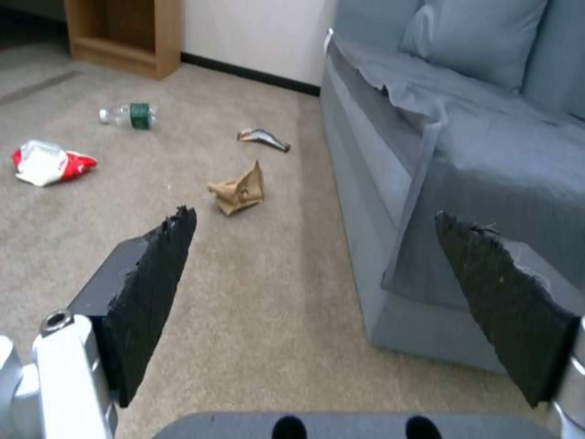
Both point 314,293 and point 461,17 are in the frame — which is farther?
point 461,17

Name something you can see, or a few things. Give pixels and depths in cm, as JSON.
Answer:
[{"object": "brown paper", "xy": [237, 190], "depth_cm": 73.7}]

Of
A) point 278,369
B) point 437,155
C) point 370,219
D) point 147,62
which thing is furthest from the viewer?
point 147,62

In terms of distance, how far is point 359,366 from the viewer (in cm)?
51.3

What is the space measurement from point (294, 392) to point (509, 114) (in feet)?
2.133

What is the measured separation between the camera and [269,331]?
52.8 centimetres

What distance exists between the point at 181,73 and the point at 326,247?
1.274 metres

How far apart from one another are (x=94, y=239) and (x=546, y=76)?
54.92 inches

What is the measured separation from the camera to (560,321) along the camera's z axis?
0.242 ft

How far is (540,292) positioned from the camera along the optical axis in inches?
3.11

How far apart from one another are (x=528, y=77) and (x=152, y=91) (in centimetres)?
149.0

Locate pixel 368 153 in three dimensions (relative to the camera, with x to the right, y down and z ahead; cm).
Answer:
(16.1, -10.7, 63.2)

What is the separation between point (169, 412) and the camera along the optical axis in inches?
15.66

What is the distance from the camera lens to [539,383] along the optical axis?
80 millimetres

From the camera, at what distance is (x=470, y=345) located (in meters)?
0.526

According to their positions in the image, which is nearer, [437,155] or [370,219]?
[437,155]

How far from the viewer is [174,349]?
46.4 centimetres

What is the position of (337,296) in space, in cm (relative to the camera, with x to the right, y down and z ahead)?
(9.3, 12.0, 62.8)
